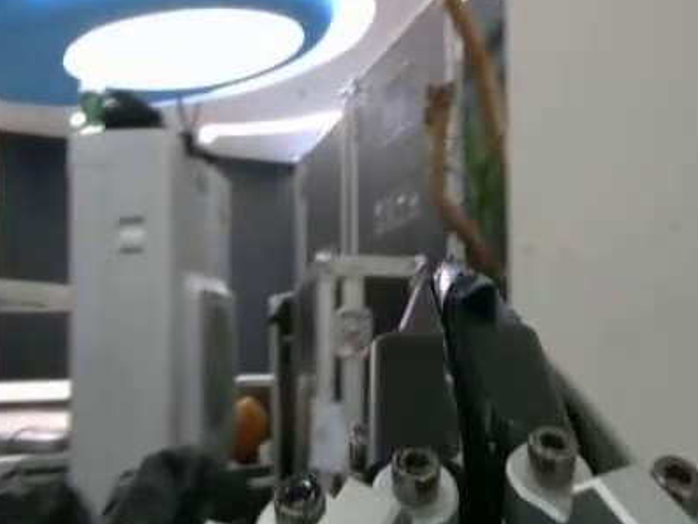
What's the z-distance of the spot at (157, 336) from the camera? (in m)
1.55 metres

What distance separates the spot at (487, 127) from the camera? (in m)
1.34 metres

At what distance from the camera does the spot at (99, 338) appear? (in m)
1.56 metres

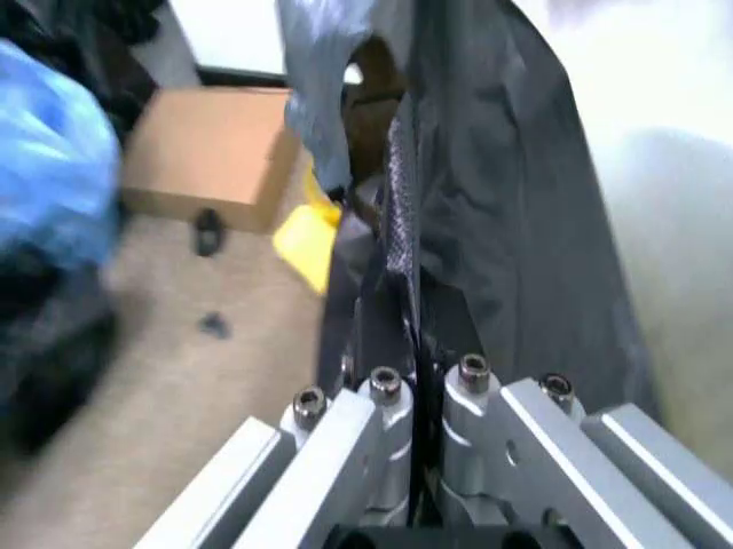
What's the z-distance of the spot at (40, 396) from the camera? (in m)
0.48 metres

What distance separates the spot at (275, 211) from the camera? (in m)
0.59 metres

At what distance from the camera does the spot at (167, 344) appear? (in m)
0.53 metres

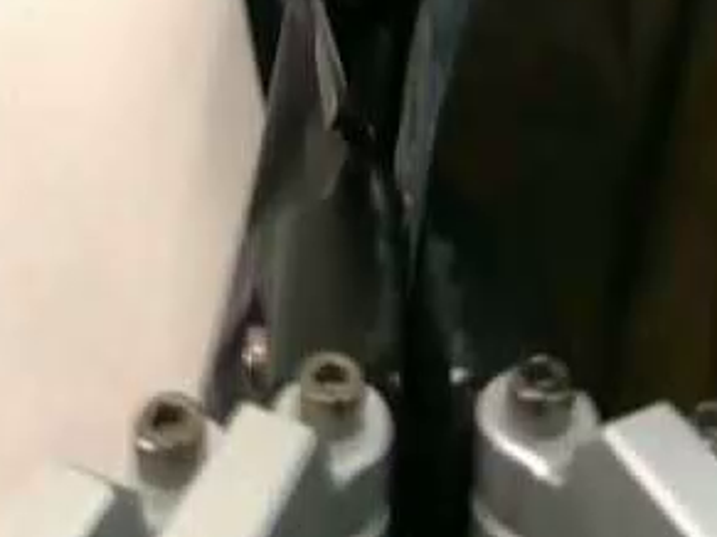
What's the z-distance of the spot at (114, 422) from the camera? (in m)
0.48 metres

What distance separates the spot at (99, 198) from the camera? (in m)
0.46 metres

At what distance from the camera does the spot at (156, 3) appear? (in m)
0.46 metres

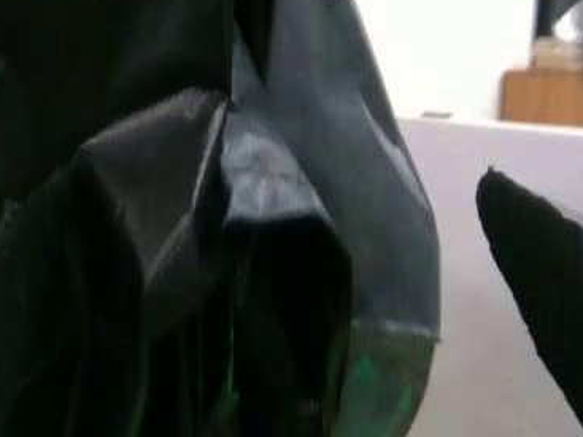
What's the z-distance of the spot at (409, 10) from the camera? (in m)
1.11 metres

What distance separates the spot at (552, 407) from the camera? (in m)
0.75 metres

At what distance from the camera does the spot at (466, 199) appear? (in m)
0.78 metres

